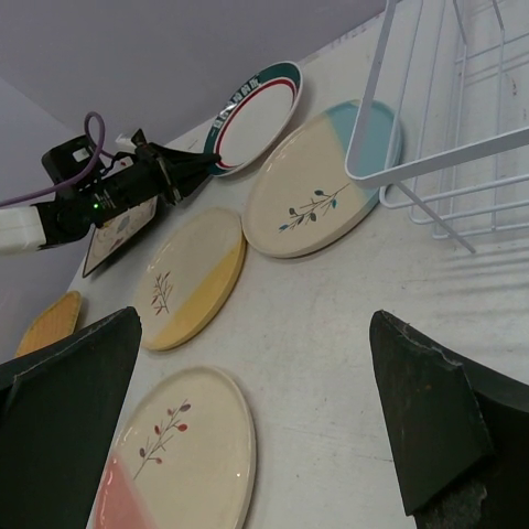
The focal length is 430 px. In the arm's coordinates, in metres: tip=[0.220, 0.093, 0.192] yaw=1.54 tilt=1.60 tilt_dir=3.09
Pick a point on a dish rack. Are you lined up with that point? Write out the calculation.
Dish rack: pixel (504, 90)
Spot straight below the gripper: (459, 455)
Gap right in the picture ≈ 0.122 m
Gap up in the picture ≈ 0.279 m
Picture right, in the arm's axes = (cos(yaw), sin(yaw)) = (cos(1.54), sin(1.54)) = (0.031, 1.000)
Picture up, in the arm's axes = (-sin(yaw), cos(yaw)) = (-1.000, 0.031)
Move = gap right * picture right + gap up * picture up = 0.122 * (0.031, 1.000) + 0.279 * (-1.000, 0.031) = (-0.275, 0.131) m
New position = tip + move = (0.220, 0.093) + (-0.275, 0.131) = (-0.055, 0.224) m
Length of the move = sqrt((-0.275)^2 + 0.131^2) = 0.305 m
Lined up (within 0.02 m)? 0.305 >= 0.02, so no
